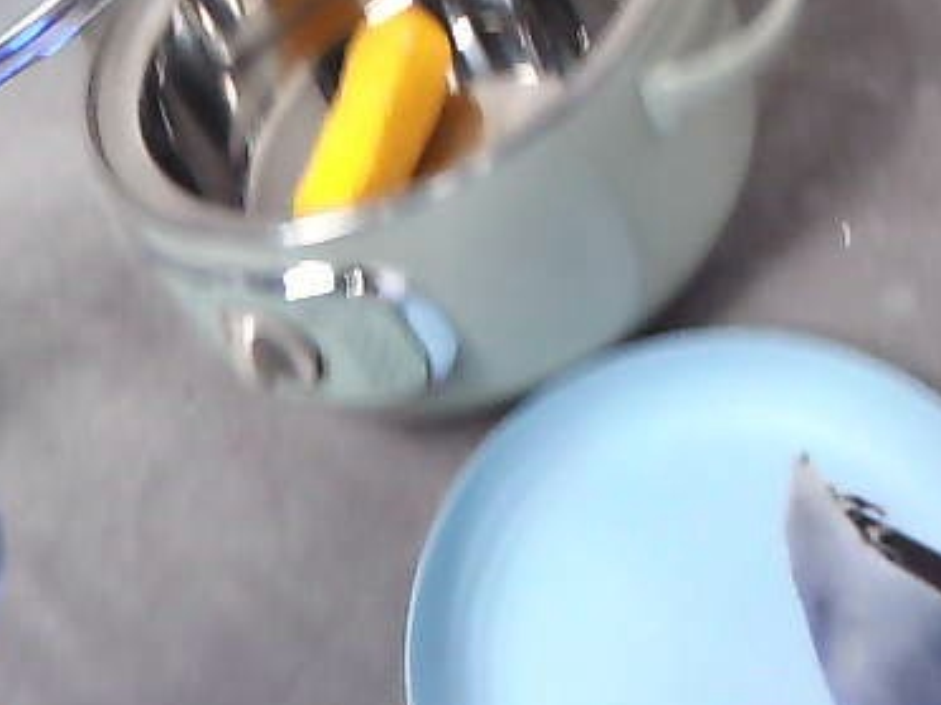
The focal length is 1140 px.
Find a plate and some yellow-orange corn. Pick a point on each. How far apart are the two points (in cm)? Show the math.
Plate: pixel (714, 630), depth ≈ 36.5 cm
Yellow-orange corn: pixel (373, 109), depth ≈ 45.1 cm
Gap across the image ≈ 21.2 cm
Depth gap = 45.1 − 36.5 = 8.6 cm
Total distance = √(gap across the image² + depth gap²) = √(21.2² + 8.6²) = 22.9 cm
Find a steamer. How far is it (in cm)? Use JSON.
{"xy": [588, 233], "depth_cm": 37.1}
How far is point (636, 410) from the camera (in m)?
0.408
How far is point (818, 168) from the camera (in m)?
0.453
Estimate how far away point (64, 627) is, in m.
0.469
